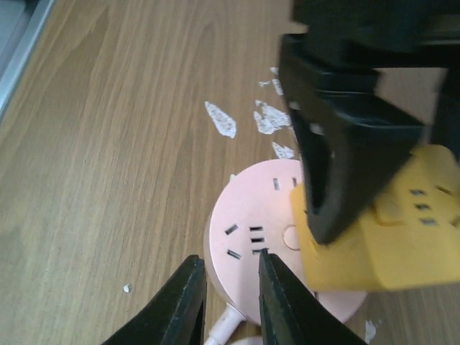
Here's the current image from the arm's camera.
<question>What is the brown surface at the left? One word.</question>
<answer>Table</answer>
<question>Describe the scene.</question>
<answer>A close view shows a round, pale pink object with small slots on a brown wood-grain surface that has some whitish worn patches. A yellow block-like item and a blurry black gripper part are at the right, and dark pointed fingertips reach in from the bottom.</answer>
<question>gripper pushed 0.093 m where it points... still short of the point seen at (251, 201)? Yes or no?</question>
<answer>No</answer>
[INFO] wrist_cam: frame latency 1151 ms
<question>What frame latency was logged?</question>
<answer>The logged frame latency was 1151 ms.</answer>
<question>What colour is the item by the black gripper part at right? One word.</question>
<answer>Yellow</answer>
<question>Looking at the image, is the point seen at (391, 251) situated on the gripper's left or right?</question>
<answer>Right</answer>
